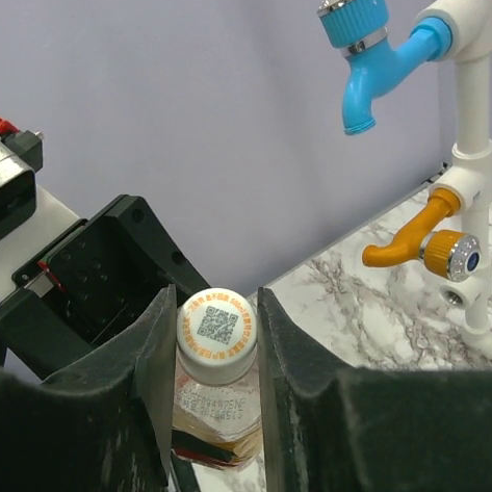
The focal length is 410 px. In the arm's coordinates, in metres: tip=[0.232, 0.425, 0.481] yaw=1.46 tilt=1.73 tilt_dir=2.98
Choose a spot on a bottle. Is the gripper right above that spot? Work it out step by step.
Bottle: pixel (217, 426)
Going straight down, the gripper lands at: (222, 298)
Gap right in the picture ≈ -0.021 m
Gap up in the picture ≈ -0.021 m
Picture right, in the arm's axes = (cos(yaw), sin(yaw)) = (cos(1.46), sin(1.46)) = (0.111, 0.994)
Picture up, in the arm's axes = (-sin(yaw), cos(yaw)) = (-0.994, 0.111)
Move = gap right · picture right + gap up · picture up = -0.021 · (0.111, 0.994) + (-0.021) · (-0.994, 0.111) = (0.019, -0.023) m
Target = tip + move = (0.232, 0.425) + (0.019, -0.023) = (0.251, 0.402) m
Length of the move = √(0.019² + (-0.023)²) = 0.030 m
Lined up (within 0.02 m)? 0.030 ≥ 0.02, so no
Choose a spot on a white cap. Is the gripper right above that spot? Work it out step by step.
White cap: pixel (217, 326)
Going straight down, the gripper lands at: (222, 298)
Gap right in the picture ≈ -0.002 m
Gap up in the picture ≈ -0.012 m
Picture right, in the arm's axes = (cos(yaw), sin(yaw)) = (cos(1.46), sin(1.46)) = (0.111, 0.994)
Picture up, in the arm's axes = (-sin(yaw), cos(yaw)) = (-0.994, 0.111)
Move = gap right · picture right + gap up · picture up = -0.002 · (0.111, 0.994) + (-0.012) · (-0.994, 0.111) = (0.012, -0.003) m
Target = tip + move = (0.232, 0.425) + (0.012, -0.003) = (0.244, 0.422) m
Length of the move = √(0.012² + (-0.003)²) = 0.012 m
Lined up (within 0.02 m)? 0.012 < 0.02, so yes
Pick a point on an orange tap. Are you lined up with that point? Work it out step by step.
Orange tap: pixel (444, 203)
Going straight down, the gripper lands at: (222, 298)
Gap right in the picture ≈ 0.148 m
Gap up in the picture ≈ 0.199 m
Picture right, in the arm's axes = (cos(yaw), sin(yaw)) = (cos(1.46), sin(1.46)) = (0.111, 0.994)
Picture up, in the arm's axes = (-sin(yaw), cos(yaw)) = (-0.994, 0.111)
Move = gap right · picture right + gap up · picture up = 0.148 · (0.111, 0.994) + 0.199 · (-0.994, 0.111) = (-0.181, 0.169) m
Target = tip + move = (0.232, 0.425) + (-0.181, 0.169) = (0.051, 0.594) m
Length of the move = √((-0.181)² + 0.169²) = 0.248 m
Lined up (within 0.02 m)? 0.248 ≥ 0.02, so no
